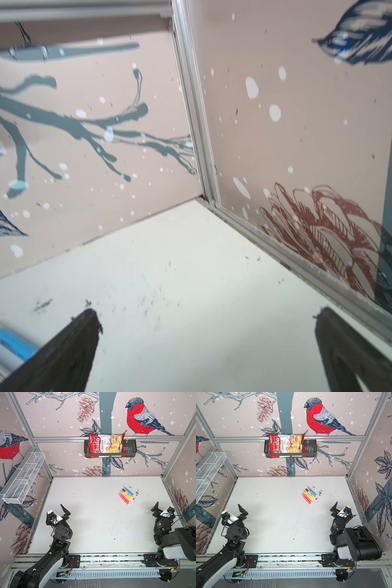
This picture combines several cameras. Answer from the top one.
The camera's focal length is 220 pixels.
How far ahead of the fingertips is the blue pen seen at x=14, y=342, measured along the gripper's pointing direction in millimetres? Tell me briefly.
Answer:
Around 107 millimetres to go.
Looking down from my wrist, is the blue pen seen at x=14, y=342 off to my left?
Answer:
yep
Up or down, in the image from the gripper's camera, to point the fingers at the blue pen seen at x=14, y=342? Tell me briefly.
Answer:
Shift down.
